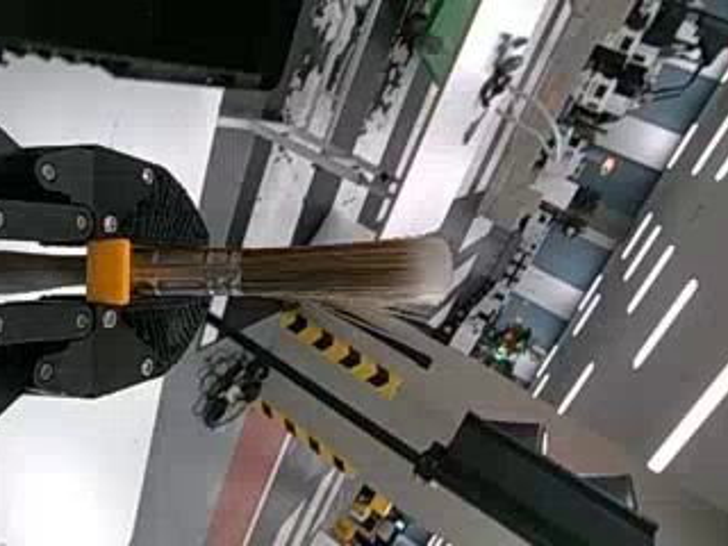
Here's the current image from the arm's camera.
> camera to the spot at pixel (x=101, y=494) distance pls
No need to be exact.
The spot at pixel (x=101, y=494) sits about 0.8 metres away.
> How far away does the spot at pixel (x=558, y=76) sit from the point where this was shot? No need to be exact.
6.5 metres, roughly.
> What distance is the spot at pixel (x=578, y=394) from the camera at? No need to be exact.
The spot at pixel (x=578, y=394) sits about 8.1 metres away.
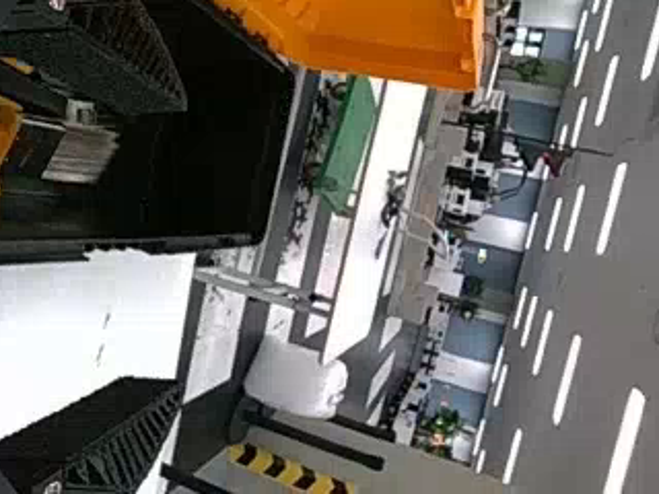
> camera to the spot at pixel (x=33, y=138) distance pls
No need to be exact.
The spot at pixel (x=33, y=138) sits about 0.3 metres away.
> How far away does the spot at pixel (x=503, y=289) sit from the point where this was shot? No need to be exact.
12.5 metres, roughly.
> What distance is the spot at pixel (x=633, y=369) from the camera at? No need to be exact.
The spot at pixel (x=633, y=369) sits about 3.9 metres away.
